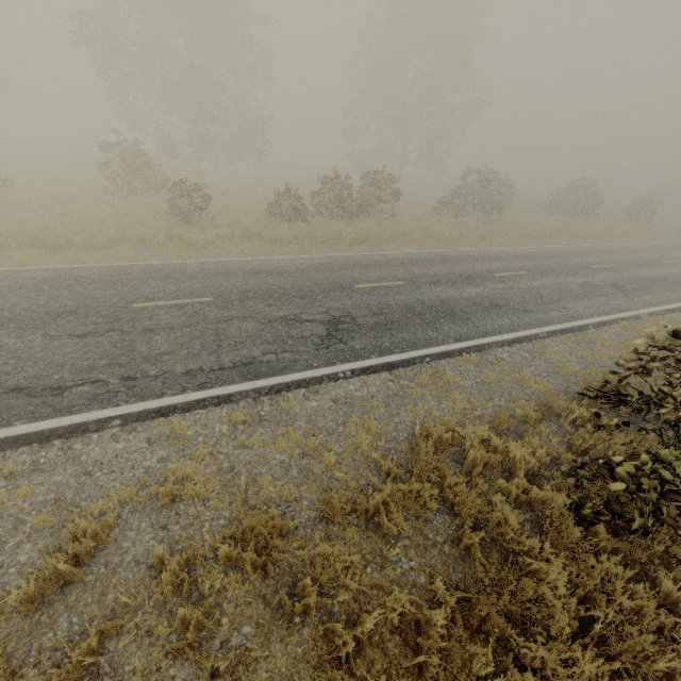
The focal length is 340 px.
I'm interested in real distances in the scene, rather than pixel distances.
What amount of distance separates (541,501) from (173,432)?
5.28m

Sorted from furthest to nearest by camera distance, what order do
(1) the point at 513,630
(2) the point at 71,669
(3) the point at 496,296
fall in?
(3) the point at 496,296 → (1) the point at 513,630 → (2) the point at 71,669

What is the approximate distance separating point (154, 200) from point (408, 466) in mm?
21604

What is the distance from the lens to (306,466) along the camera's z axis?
4777 mm

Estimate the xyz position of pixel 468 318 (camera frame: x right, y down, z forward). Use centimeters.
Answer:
(346, -59, 920)

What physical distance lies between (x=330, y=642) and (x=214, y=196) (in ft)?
79.1

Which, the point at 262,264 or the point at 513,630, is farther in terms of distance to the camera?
the point at 262,264

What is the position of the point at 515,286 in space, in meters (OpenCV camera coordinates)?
(6.03, -1.85, 11.73)

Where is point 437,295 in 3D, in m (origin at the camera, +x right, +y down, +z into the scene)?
(2.96, -1.37, 10.35)

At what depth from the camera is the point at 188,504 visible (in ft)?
13.7

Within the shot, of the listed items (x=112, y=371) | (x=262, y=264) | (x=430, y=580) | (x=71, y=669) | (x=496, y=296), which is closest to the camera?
(x=71, y=669)

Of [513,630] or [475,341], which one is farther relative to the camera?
[475,341]

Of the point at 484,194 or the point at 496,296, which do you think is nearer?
the point at 496,296

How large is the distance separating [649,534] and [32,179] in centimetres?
3027

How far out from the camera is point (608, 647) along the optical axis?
10.5 feet

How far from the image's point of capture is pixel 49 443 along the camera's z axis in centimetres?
472

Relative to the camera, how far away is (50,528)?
3795 millimetres

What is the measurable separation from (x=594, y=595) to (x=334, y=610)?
2796mm

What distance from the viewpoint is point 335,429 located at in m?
5.50

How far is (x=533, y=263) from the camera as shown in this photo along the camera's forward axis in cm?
1470

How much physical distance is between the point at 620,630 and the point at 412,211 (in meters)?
25.5
